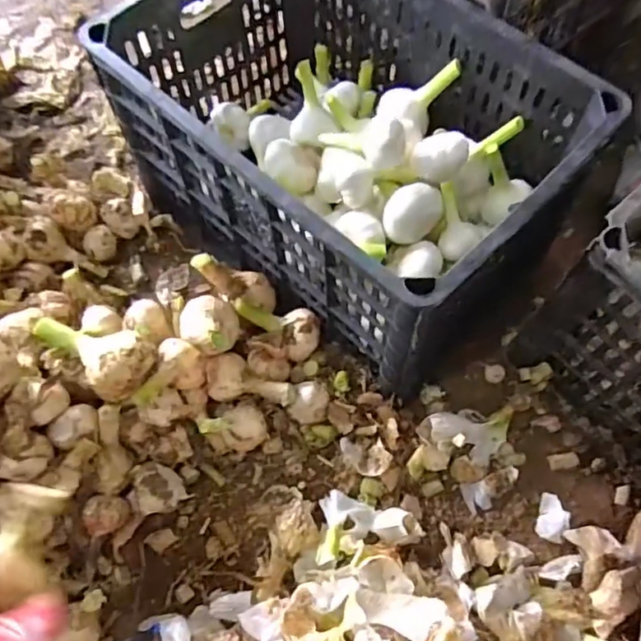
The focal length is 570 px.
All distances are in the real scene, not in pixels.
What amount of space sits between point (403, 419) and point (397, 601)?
0.191 metres

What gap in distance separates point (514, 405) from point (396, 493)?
0.167 m

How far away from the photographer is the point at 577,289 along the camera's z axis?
1.680ft

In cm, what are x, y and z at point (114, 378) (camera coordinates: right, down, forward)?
(-18.9, 5.7, 53.3)

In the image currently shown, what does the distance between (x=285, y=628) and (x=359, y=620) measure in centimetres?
7.3

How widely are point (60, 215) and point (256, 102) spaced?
0.952ft

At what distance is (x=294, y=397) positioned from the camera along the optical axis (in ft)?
1.960

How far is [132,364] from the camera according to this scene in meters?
0.535

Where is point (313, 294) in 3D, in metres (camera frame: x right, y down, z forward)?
(-0.007, -0.022, 0.601)

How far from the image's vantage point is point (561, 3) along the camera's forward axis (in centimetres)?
71.5

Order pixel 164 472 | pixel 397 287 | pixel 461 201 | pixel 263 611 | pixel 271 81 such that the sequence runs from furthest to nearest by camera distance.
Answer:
pixel 271 81, pixel 461 201, pixel 164 472, pixel 263 611, pixel 397 287

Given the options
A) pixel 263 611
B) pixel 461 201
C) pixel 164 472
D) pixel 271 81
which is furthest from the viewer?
pixel 271 81

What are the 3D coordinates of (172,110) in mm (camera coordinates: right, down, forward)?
(-129, -179, 541)

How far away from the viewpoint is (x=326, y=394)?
0.608 meters

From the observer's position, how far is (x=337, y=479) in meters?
0.598

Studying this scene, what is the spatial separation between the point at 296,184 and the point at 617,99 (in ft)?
1.043

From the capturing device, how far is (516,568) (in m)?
0.546

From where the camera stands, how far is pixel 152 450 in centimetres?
58.9

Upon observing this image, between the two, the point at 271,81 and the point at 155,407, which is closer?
the point at 155,407

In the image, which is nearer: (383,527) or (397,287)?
(397,287)

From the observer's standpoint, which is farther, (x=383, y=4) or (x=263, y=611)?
(x=383, y=4)

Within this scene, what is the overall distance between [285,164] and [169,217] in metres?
0.174

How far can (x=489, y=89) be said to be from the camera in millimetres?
619
